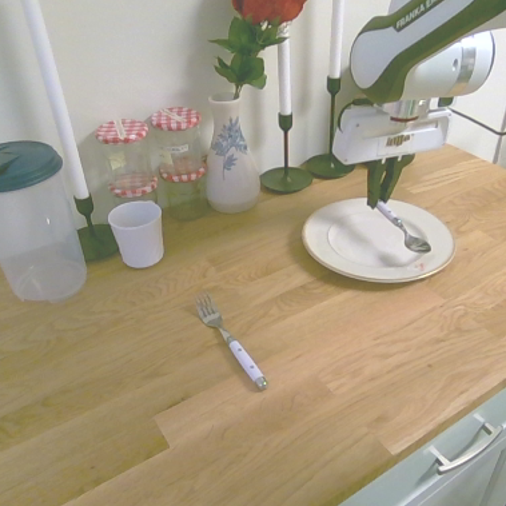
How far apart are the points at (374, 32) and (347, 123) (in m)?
0.168
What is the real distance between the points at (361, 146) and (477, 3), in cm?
31.7
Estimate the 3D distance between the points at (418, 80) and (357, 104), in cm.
14.5
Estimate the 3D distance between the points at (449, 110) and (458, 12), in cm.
32.0
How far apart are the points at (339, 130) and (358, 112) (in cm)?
3.6
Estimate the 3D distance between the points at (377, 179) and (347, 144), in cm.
10.3
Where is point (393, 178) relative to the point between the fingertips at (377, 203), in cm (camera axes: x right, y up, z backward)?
2.0, 3.8, 3.6
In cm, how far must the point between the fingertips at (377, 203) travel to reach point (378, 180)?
5.6
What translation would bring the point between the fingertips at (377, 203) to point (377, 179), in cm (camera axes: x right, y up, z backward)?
-0.9, 3.3, 4.9
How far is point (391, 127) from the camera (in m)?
0.794
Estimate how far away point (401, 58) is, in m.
0.577
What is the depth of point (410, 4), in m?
0.553
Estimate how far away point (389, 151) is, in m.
0.816
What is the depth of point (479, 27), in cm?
50.3
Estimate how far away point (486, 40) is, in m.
0.629
